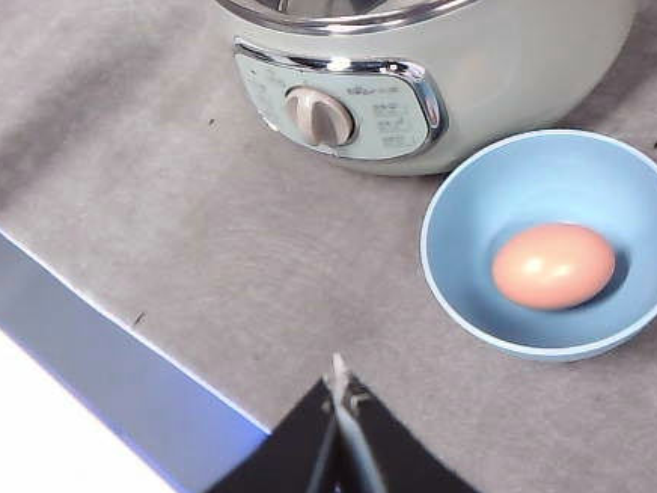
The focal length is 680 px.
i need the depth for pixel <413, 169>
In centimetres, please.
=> around 39.2 centimetres
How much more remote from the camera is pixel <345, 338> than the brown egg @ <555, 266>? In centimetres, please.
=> around 5.8 centimetres
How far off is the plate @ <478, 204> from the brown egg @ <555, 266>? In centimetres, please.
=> around 5.7 centimetres
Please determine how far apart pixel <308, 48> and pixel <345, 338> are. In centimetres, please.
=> around 16.0 centimetres
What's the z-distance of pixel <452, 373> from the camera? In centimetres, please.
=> around 35.9 centimetres
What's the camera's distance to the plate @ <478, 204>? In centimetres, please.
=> around 36.7 centimetres
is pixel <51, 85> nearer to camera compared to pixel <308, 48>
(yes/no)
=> no
